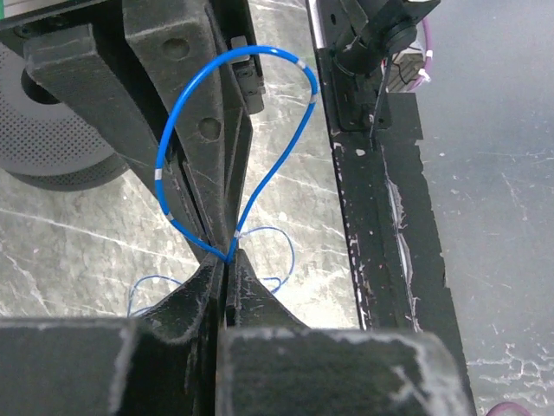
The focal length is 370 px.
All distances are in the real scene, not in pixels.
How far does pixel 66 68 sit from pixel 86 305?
0.346 m

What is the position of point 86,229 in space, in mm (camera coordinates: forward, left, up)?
(394, 209, -23)

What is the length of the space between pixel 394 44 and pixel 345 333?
1.364 feet

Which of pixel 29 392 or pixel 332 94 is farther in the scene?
pixel 332 94

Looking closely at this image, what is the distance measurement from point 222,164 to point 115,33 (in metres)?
0.055

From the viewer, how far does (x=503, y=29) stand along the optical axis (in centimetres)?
56.9

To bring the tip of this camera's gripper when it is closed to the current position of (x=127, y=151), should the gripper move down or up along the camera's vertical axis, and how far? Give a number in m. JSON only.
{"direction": "up", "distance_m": 0.039}

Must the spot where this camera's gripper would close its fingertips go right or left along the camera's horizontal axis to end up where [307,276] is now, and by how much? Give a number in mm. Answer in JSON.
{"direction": "right", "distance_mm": 53}

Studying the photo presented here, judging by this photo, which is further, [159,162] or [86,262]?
[86,262]

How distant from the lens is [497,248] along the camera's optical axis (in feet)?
1.621

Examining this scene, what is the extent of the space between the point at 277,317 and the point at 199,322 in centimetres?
1.7

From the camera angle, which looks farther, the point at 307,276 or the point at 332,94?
the point at 332,94

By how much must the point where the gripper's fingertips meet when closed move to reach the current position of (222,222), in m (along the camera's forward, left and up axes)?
(0.005, 0.004, 0.013)

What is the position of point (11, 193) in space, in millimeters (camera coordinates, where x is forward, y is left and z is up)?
(383, 290, 16)

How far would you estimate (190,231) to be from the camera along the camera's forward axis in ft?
0.511

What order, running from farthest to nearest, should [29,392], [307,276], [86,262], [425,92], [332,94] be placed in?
[425,92] > [332,94] > [307,276] > [86,262] > [29,392]

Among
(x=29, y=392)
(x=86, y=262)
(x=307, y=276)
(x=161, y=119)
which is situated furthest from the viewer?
(x=307, y=276)

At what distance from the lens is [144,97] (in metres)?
0.120

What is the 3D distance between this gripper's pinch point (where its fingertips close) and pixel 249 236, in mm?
284

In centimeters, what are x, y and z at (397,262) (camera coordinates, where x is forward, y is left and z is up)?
(46.2, -14.4, -6.5)

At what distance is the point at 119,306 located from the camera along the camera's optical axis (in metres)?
0.385

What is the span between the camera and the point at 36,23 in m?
0.095

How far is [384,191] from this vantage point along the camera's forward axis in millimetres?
477

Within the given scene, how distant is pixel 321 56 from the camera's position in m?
0.496

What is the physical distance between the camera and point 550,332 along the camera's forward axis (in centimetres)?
48.6

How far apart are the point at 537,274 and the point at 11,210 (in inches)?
25.00

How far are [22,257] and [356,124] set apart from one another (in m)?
0.416
